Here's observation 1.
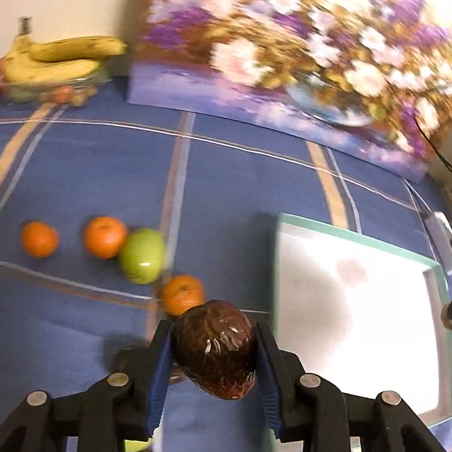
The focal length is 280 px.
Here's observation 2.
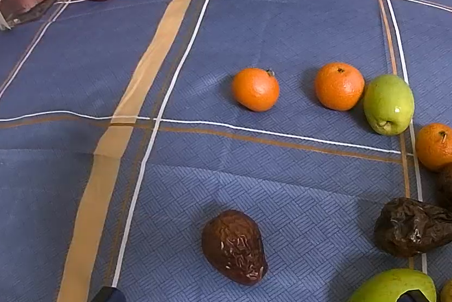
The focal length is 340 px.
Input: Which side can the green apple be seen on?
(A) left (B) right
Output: (B) right
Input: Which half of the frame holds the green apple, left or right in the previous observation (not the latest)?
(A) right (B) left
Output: (B) left
